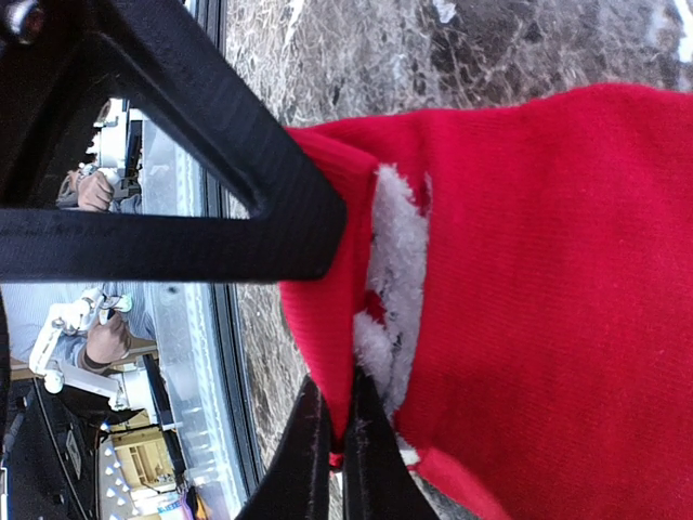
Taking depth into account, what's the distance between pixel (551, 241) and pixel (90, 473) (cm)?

approx 424.4cm

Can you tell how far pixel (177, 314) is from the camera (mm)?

Pixel (177, 314) sits about 338mm away.

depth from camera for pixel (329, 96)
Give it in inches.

Its depth is about 3.8in.

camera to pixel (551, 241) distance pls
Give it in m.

About 0.044m.

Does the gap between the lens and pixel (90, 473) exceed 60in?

Yes.

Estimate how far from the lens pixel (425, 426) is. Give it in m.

About 0.066m from the camera.

